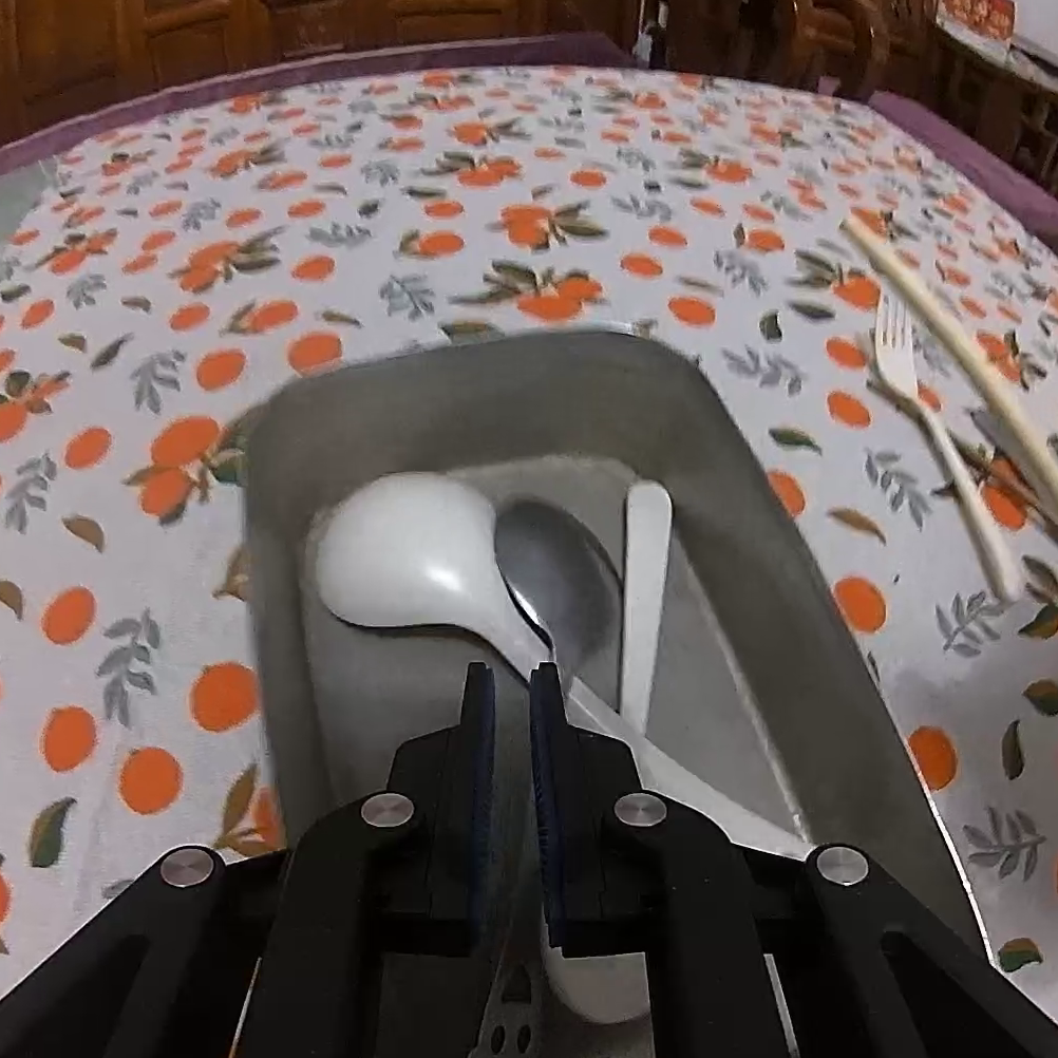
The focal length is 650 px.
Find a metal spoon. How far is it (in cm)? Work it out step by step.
Pixel: (558, 575)
Edges: (517, 498), (613, 672)
Span in pixels = sqrt((613 - 517)^2 + (672 - 498)^2) = 199 px
True span: about 5.5 cm
Depth = focal length * true span / span in pixels = 650 * 5.5 / 199 = 18.0 cm
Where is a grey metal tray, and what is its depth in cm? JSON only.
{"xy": [684, 438], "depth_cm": 18.3}
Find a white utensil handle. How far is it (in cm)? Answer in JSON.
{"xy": [647, 586], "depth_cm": 18.2}
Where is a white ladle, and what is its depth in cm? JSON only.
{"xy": [410, 554], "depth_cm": 16.4}
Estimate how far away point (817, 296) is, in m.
0.29
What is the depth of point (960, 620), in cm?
18.9
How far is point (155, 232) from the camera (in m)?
0.31
